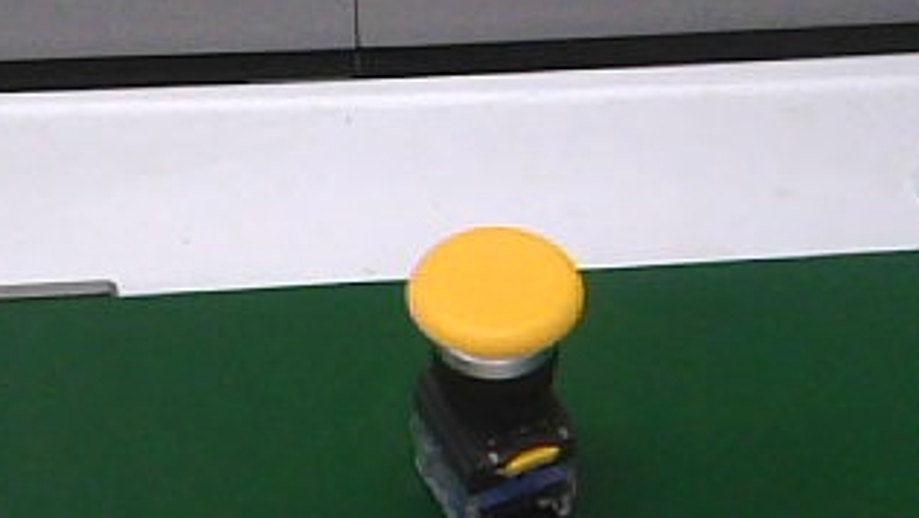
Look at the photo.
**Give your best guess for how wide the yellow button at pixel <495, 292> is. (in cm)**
3.9 cm

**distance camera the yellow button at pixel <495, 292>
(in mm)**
316 mm

